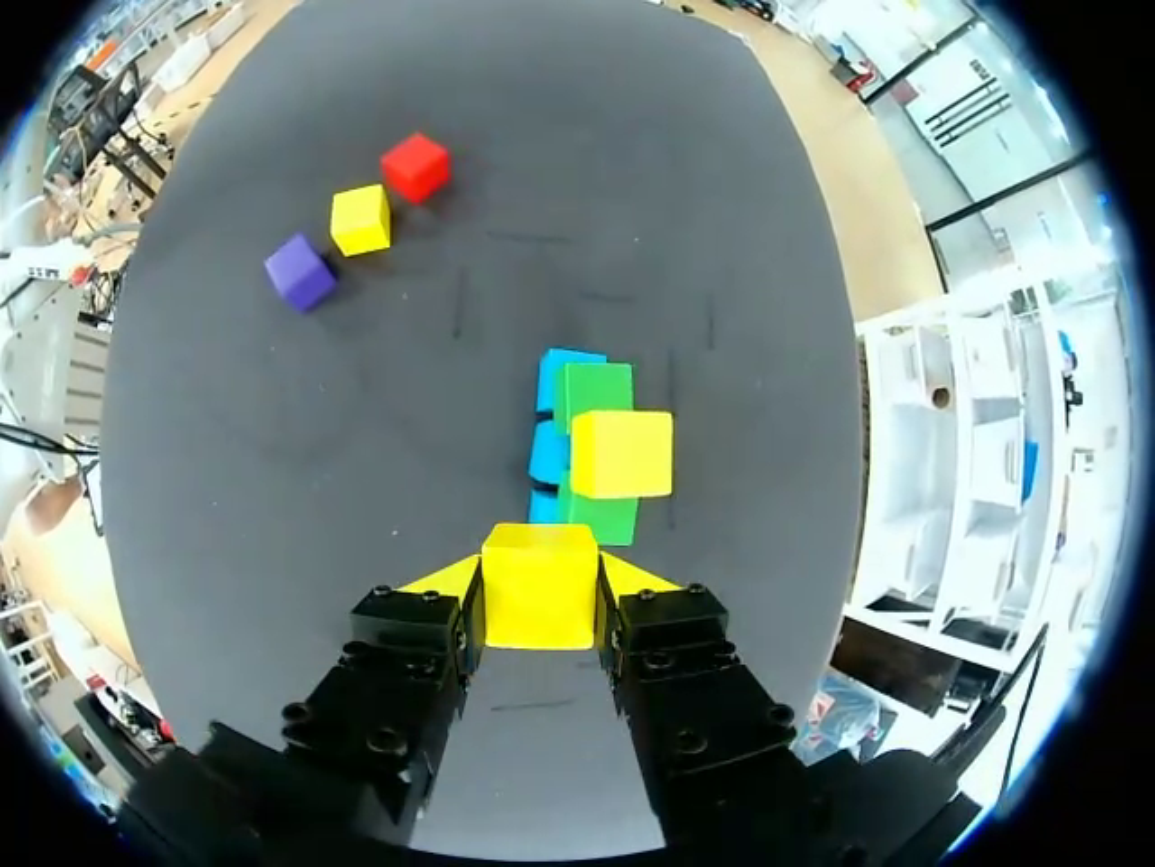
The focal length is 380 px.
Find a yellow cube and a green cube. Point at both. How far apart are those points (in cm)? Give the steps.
Yellow cube: at (623, 447), depth: about 12.6 cm
Green cube: at (587, 387), depth: about 15.7 cm
Difference in the image plane: about 2.4 cm
Depth difference = 15.7 - 12.6 = 3.1 cm
Straight-line distance = sqrt(difference in the image plane^2 + depth difference^2) = sqrt(2.4^2 + 3.1^2) = 3.9 cm
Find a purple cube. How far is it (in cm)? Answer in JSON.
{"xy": [302, 279], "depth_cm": 16.3}
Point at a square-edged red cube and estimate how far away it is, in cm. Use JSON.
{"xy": [415, 170], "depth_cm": 17.7}
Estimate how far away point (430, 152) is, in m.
0.178
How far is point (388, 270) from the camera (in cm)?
19.9
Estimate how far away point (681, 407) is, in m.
0.227
